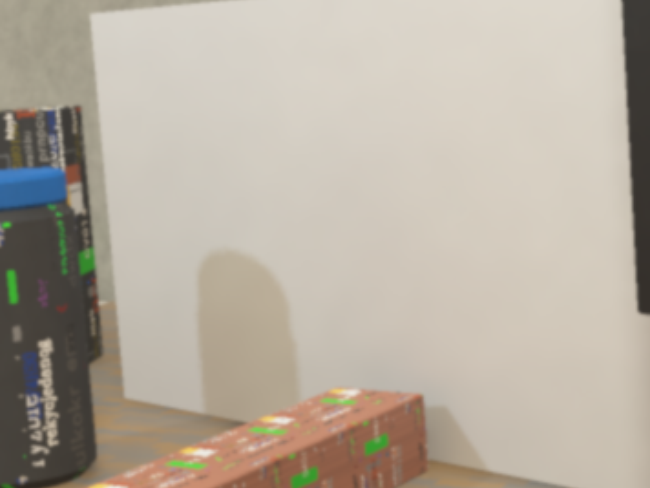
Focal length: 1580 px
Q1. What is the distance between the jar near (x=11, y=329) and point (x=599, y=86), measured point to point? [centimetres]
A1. 29.1cm

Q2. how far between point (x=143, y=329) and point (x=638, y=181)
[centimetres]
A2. 40.6cm

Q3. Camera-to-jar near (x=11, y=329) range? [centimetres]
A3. 73.0cm

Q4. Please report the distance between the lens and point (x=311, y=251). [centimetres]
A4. 77.8cm

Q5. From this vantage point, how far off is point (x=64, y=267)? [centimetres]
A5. 74.3cm

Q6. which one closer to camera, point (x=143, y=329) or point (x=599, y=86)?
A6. point (x=599, y=86)

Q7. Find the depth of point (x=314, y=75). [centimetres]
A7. 75.8cm

